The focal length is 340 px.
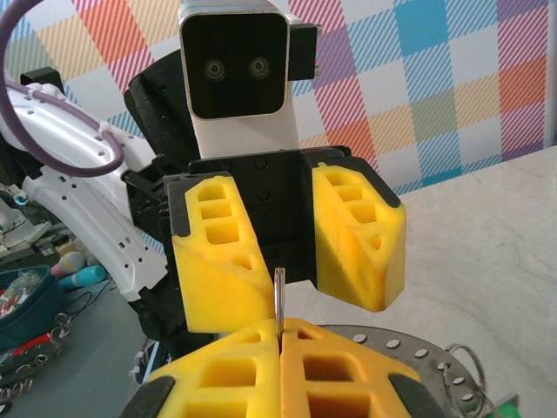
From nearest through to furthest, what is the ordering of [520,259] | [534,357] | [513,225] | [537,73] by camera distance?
[534,357] → [520,259] → [513,225] → [537,73]

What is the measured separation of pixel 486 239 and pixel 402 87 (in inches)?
12.88

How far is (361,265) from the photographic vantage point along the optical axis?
0.366 ft

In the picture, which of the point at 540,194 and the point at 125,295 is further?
the point at 540,194

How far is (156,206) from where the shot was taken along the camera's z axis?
0.921 feet

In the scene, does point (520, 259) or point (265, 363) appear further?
point (520, 259)

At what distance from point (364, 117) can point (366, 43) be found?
0.14 m

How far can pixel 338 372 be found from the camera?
7.3 cm

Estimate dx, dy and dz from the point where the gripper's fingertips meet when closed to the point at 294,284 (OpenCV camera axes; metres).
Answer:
(0.033, 0.091, 0.491)

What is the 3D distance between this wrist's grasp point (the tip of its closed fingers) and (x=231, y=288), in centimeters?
1.9

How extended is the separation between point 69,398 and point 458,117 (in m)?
0.87

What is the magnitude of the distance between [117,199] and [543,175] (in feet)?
2.26

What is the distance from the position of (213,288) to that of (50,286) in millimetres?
813

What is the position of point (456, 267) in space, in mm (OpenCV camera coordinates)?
(265, 84, 494)

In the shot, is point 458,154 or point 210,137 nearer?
point 210,137

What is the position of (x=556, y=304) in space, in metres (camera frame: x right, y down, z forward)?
(0.331, 0.110, 0.397)

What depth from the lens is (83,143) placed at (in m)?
0.32

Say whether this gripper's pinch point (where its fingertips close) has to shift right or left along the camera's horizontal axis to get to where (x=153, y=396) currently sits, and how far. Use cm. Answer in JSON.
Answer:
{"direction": "left", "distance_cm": 2.2}

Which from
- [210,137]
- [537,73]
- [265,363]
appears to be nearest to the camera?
[265,363]

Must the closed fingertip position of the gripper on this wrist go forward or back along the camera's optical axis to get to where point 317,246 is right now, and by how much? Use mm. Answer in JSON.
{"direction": "forward", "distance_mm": 63}

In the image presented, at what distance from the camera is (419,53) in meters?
0.64

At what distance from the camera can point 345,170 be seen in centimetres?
14.5

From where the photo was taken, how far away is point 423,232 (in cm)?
58.4

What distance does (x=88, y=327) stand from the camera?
0.68 m

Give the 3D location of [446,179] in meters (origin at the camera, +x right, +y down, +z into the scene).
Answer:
(0.383, -0.068, 0.760)

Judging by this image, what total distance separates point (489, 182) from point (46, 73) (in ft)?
2.34

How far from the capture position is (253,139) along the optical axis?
0.529 ft
